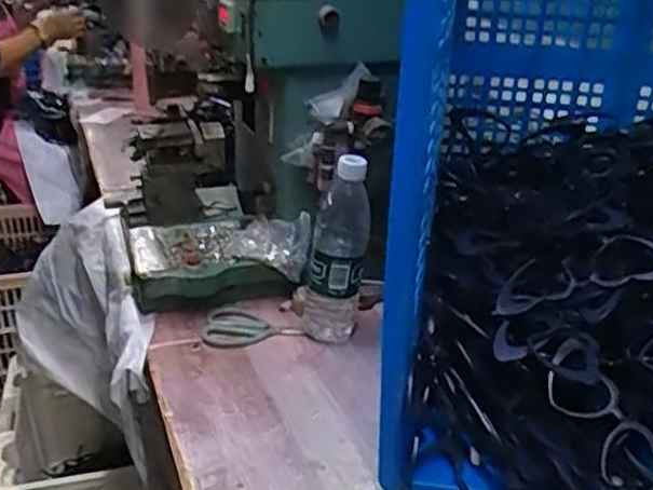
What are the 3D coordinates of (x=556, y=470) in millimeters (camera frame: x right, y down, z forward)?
(183, 180, 564)

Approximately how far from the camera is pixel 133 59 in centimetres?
187.6

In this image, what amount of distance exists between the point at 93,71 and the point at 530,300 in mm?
1517

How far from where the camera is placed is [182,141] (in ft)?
3.52

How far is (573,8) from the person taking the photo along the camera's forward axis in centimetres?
83.5

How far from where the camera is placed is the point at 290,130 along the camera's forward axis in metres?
0.91

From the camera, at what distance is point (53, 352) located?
1.39m

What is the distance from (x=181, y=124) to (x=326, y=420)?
53.1 centimetres

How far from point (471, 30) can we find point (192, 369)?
51.8cm

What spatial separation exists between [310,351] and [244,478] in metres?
0.23

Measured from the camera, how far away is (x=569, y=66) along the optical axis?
863 millimetres

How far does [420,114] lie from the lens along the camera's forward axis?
521 mm

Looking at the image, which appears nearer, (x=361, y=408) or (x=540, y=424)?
(x=540, y=424)

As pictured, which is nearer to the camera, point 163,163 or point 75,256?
point 163,163

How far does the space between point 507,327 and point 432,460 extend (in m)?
0.14

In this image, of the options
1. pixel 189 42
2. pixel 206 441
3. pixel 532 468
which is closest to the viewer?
pixel 532 468

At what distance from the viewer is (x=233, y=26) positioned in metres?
0.89

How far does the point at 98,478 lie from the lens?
1.24 meters

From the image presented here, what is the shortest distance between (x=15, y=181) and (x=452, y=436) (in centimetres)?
168.6

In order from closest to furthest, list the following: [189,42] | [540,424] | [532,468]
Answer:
1. [532,468]
2. [540,424]
3. [189,42]

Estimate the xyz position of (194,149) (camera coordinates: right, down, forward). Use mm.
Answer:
(-195, -142, 1059)

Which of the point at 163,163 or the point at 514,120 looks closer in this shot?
the point at 514,120

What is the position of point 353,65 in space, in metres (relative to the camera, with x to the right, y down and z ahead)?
(0.034, -0.223, 0.883)
